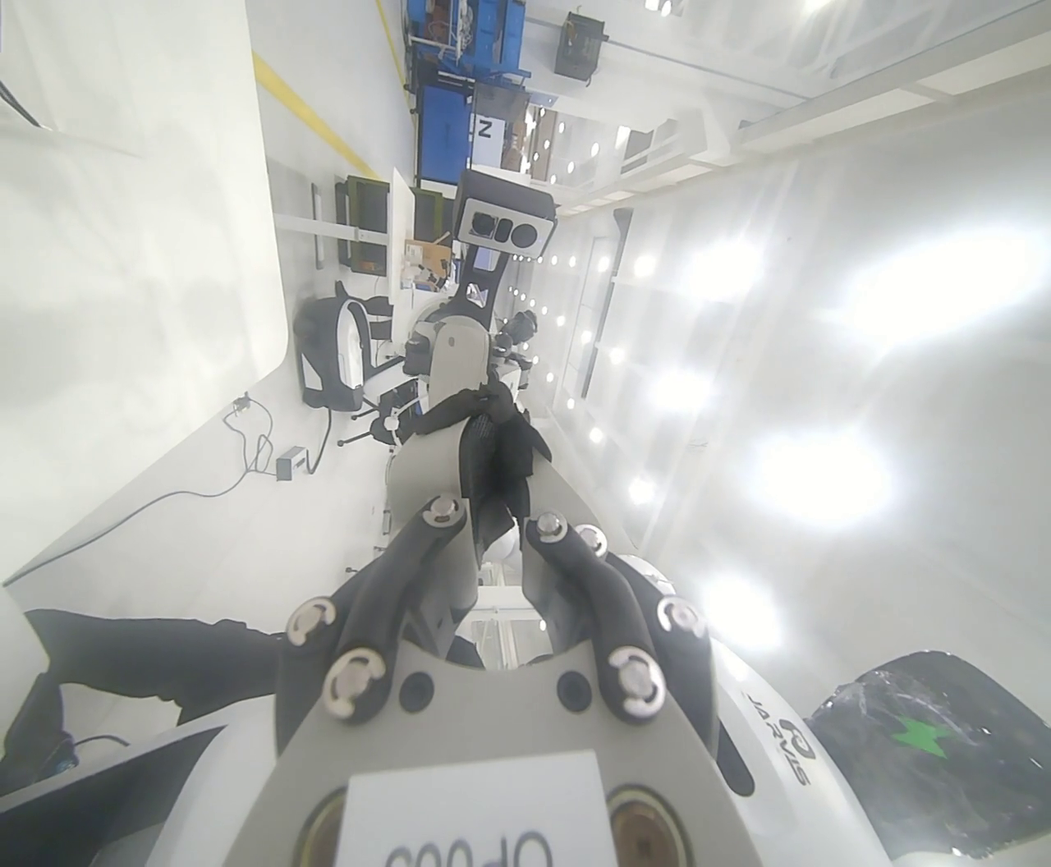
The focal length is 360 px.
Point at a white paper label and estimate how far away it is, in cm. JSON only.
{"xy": [538, 811], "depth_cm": 4.7}
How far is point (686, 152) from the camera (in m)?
5.05
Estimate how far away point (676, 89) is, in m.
4.79
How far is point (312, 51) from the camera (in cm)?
206.6
